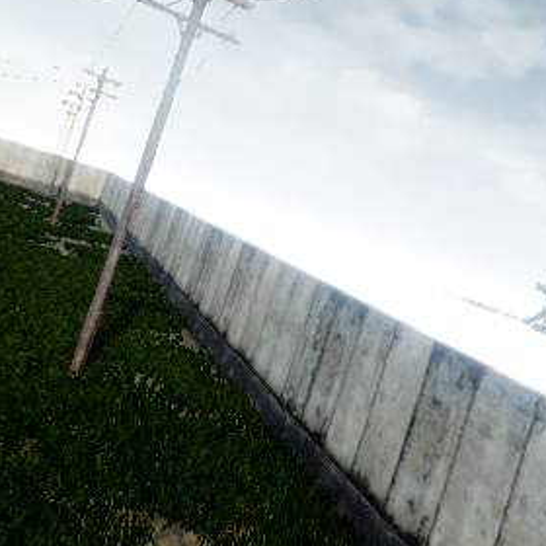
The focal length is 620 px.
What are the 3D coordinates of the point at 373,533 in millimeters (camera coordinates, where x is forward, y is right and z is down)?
(10391, 1715, 4203)

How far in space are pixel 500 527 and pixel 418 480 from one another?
185cm

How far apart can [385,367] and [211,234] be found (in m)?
13.7

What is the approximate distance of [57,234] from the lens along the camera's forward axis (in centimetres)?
3649

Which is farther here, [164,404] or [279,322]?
[279,322]

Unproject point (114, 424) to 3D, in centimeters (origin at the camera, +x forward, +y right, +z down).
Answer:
(1257, -283, 277)

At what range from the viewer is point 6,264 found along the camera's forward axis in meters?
24.3

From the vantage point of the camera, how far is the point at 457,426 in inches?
361

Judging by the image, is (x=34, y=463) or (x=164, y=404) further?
(x=164, y=404)

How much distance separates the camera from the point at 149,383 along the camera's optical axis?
648 inches

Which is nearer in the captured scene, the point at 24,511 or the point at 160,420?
the point at 24,511

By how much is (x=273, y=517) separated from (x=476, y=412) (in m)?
3.85

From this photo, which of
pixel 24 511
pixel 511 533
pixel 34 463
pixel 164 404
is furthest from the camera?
pixel 164 404

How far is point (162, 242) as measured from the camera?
3121 cm

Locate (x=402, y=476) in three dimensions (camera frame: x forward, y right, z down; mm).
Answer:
(10098, 2149, 3244)

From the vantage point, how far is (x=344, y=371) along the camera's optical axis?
41.3 feet

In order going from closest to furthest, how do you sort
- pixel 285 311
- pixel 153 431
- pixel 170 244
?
pixel 153 431 → pixel 285 311 → pixel 170 244

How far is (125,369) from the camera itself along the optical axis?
16.3 meters

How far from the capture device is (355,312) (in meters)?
12.7

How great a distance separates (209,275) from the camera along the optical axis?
2272cm

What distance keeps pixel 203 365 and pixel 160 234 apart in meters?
15.0

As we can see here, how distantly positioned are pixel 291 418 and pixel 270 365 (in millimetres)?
2112

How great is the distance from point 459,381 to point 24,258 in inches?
821
